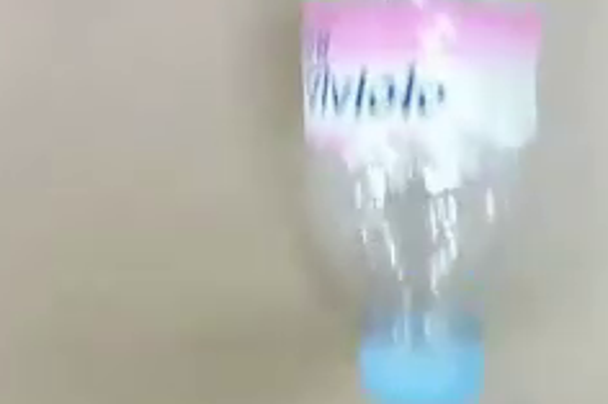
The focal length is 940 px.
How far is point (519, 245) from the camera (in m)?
0.26
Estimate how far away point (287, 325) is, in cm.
25.8
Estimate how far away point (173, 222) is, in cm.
24.7
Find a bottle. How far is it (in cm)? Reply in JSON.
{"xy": [423, 27], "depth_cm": 18.8}
